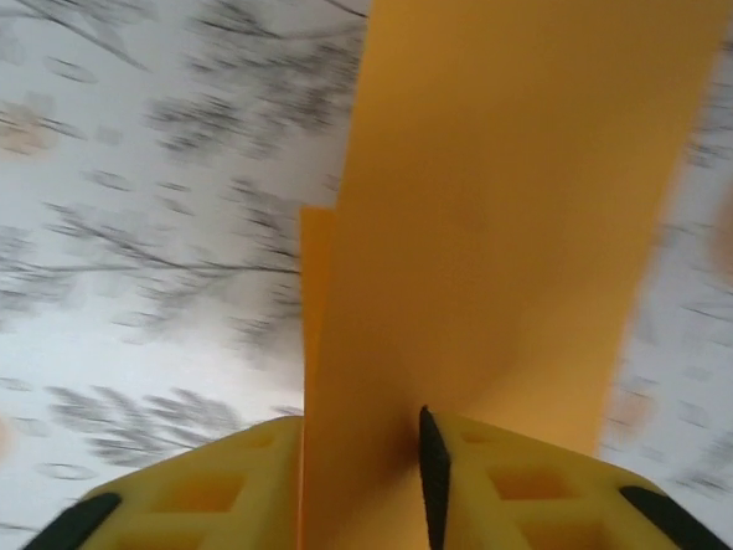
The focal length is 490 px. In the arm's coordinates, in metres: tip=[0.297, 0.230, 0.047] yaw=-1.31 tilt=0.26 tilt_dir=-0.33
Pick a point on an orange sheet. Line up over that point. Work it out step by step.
Orange sheet: at (530, 83)
Where the gripper would land: (367, 433)
Offset right in the image ~ 0.043 m
Offset up in the image ~ 0.067 m
Image right, in the arm's axes = (cos(yaw), sin(yaw)) = (cos(-1.31), sin(-1.31)) = (0.258, -0.966)
Image up, in the arm's axes = (-sin(yaw), cos(yaw)) = (0.966, 0.258)
Move = offset right * image right + offset up * image up = 0.043 * (0.258, -0.966) + 0.067 * (0.966, 0.258) = (0.076, -0.024) m
Target = tip + move = (0.297, 0.230) + (0.076, -0.024) = (0.373, 0.206) m
Length of the move = sqrt(0.076**2 + (-0.024)**2) = 0.080 m
Lined up before the move (within 0.02 m)? 0.080 >= 0.02, so no
